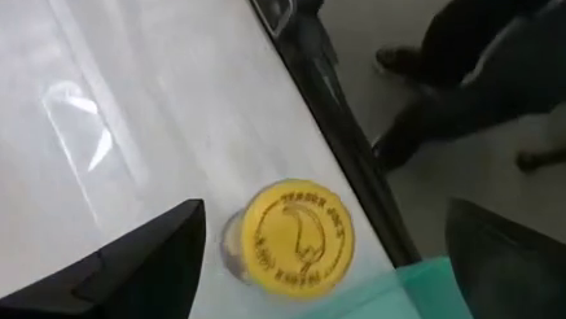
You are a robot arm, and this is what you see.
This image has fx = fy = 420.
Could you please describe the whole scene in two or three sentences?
A small container with a round yellow lid stands on a glossy white surface, with the dark gripper fingers reaching in on either side of it. Something teal and partly see-through lies at the bottom edge of the view. Beyond the dark edge of the surface, a grey floor and what look like a person's dark-clothed legs and shoe can be seen.

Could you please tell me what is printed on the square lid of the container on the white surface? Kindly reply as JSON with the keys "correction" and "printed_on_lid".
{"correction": "The lid is round, not square.", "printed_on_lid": "a dark outline drawing with a curved stem-like top, surrounded by a ring of lettering"}

What is the direct line distance between the yellow-lidded jar @ <298, 239> and the surface at <145, 250>? Answer in cm. Digits only.
10.0

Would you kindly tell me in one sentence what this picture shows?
It shows a view from a gripper over a white tabletop, where a yellow-lidded container sits near the table's dark edge.

